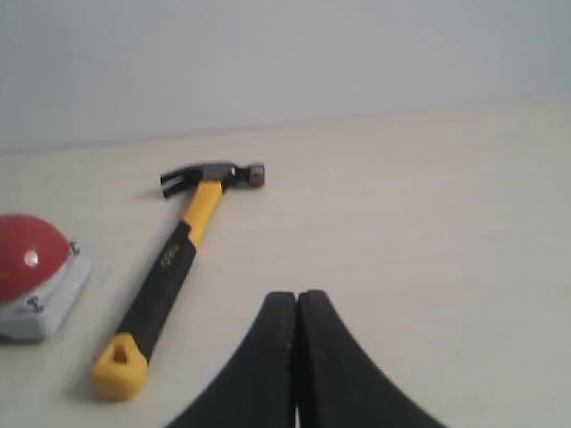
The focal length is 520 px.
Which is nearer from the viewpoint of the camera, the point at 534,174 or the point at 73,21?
the point at 534,174

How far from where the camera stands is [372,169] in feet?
1.900

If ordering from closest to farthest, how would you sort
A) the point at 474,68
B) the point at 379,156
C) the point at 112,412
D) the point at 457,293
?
the point at 112,412 → the point at 457,293 → the point at 379,156 → the point at 474,68

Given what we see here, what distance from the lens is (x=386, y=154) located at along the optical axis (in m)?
0.606

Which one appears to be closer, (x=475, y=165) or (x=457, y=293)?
(x=457, y=293)

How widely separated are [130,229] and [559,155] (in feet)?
1.511

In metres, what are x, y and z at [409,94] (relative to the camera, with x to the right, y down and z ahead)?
(0.166, -0.159, 0.686)

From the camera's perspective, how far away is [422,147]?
61.3 cm

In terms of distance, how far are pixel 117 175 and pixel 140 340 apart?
0.321 meters

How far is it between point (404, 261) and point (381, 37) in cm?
33.1

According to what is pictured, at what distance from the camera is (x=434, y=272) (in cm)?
42.4

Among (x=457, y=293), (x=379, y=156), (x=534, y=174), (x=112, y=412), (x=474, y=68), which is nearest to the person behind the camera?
(x=112, y=412)

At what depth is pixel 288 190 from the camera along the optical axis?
55.7 cm

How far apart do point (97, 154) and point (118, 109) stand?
6.6 centimetres

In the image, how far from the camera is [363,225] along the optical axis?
48.8 centimetres

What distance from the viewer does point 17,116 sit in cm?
67.8

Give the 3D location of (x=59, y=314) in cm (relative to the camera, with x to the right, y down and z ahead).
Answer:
(-16.9, 7.5, 40.1)

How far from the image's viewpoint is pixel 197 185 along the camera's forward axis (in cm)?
56.6

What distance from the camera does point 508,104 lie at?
2.288 feet

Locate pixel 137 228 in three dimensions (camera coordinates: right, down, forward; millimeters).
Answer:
(-147, 14, 524)

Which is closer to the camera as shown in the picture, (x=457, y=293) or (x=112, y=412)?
(x=112, y=412)

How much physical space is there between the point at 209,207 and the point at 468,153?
30.0 centimetres

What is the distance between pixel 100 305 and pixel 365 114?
1.398ft
